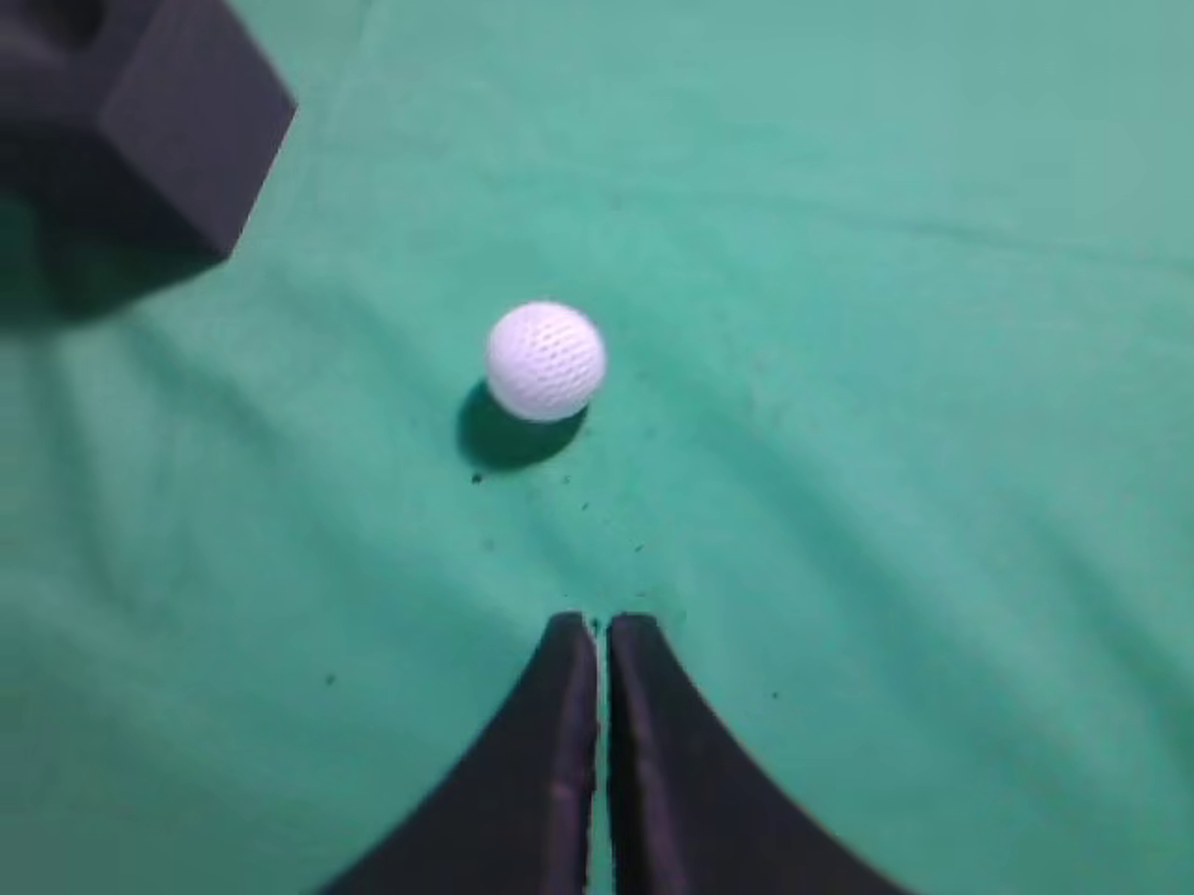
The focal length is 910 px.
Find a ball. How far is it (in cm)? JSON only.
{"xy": [547, 358], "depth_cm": 28.7}
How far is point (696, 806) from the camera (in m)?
0.074
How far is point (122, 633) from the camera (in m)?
0.307
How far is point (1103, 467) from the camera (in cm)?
28.6
